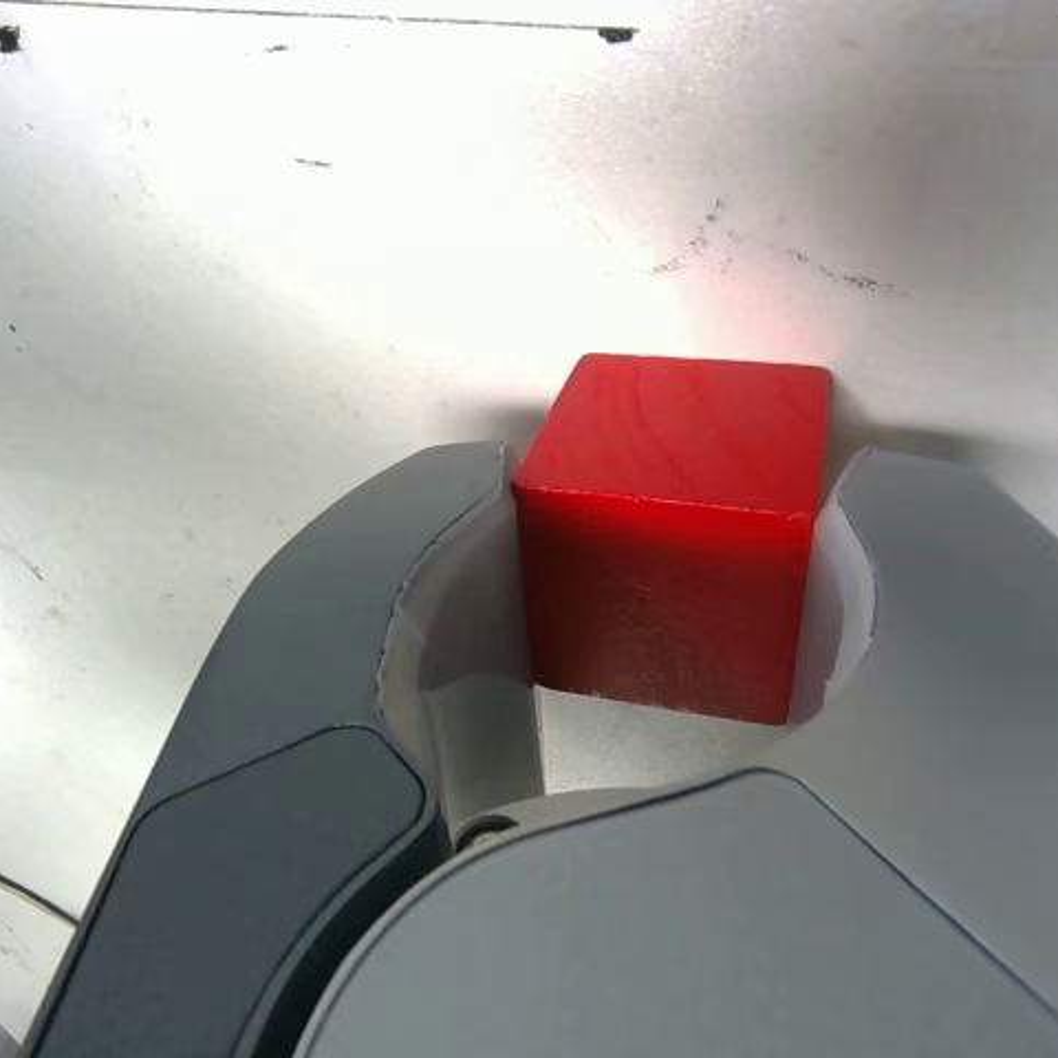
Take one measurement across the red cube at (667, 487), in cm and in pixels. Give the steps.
Physical span: about 5.4 cm
Edge pixels: (637, 702), (686, 359)
Span in pixels = sqrt((686 - 637)^2 + (702 - 359)^2) = 346 px
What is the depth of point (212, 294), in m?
0.160
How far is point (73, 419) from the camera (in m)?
0.194
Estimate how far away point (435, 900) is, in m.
0.058
